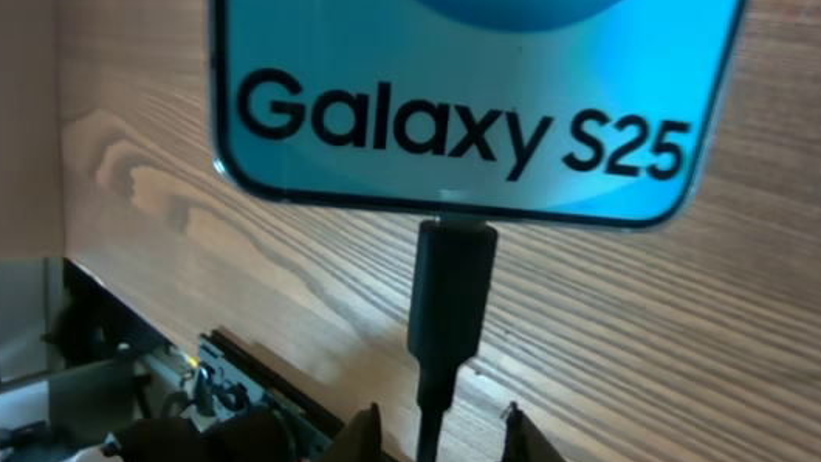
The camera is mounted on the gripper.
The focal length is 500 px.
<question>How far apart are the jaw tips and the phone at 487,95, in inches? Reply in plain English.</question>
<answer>From the end effector fingertips to the phone at 487,95 it is 2.5 in.</answer>
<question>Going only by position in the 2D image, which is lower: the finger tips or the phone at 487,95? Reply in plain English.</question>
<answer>In the 2D image, the finger tips appear lower than the phone at 487,95.</answer>
